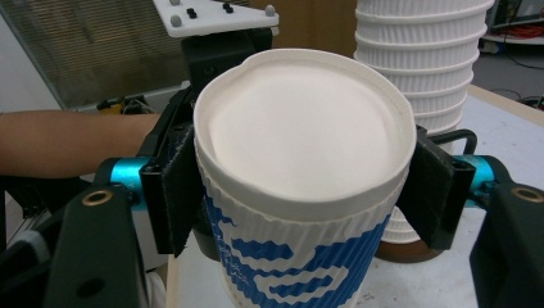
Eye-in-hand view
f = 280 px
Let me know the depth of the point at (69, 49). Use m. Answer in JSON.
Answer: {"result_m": 2.27}
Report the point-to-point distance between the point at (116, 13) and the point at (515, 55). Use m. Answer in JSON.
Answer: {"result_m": 3.32}
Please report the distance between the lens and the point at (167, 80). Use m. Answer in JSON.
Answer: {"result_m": 2.67}
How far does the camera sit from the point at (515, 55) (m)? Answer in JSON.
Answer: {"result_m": 2.31}
